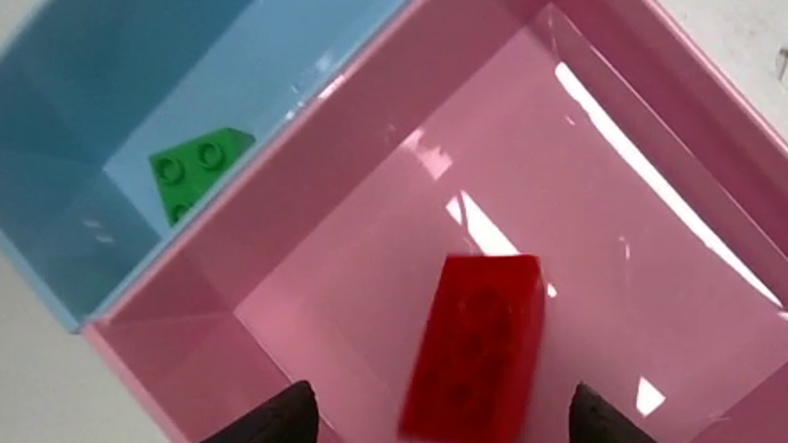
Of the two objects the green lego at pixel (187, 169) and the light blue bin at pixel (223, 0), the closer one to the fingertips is the green lego.
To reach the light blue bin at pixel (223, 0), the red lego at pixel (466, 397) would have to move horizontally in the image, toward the left.
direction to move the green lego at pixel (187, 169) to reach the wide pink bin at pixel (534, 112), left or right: right
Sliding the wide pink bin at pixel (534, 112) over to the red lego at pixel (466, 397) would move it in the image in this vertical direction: down.
